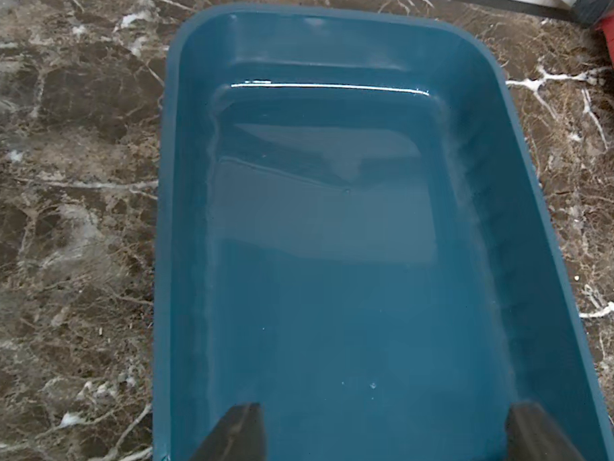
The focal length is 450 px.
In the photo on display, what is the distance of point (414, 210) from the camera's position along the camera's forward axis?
358mm

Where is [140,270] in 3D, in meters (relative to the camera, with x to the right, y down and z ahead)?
(-0.105, 0.022, 0.323)

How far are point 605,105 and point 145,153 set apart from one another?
0.455m

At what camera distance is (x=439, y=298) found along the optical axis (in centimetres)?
33.9

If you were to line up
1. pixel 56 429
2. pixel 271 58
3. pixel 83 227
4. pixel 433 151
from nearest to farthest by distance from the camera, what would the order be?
pixel 56 429 < pixel 83 227 < pixel 271 58 < pixel 433 151

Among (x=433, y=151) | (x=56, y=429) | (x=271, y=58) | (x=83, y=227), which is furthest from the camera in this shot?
(x=433, y=151)

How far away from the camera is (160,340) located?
243mm

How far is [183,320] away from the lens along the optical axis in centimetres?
28.0

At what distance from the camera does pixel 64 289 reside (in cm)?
31.5

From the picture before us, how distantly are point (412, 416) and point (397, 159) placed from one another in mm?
181

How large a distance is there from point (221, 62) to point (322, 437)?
9.89 inches

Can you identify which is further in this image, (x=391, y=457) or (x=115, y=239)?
(x=115, y=239)

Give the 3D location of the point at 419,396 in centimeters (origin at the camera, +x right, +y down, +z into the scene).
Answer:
(8.0, 10.6, 31.9)

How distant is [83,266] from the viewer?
0.320m

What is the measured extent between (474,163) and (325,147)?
0.127m

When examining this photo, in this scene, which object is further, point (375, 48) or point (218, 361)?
point (375, 48)

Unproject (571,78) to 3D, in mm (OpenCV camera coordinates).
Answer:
(291, -155, 441)

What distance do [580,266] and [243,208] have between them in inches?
11.47

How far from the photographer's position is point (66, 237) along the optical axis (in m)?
0.324

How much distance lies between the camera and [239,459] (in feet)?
0.294

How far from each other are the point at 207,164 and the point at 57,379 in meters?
0.148

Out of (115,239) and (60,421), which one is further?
(115,239)

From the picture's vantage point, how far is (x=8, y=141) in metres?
0.337
